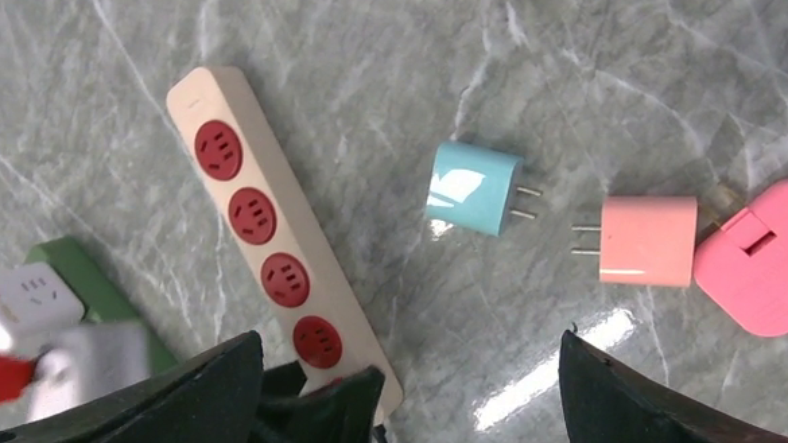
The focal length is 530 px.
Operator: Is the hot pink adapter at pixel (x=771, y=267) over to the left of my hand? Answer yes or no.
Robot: no
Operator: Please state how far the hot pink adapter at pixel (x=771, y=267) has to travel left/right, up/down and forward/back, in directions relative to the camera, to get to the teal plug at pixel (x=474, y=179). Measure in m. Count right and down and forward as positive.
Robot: (-0.13, -0.05, 0.03)
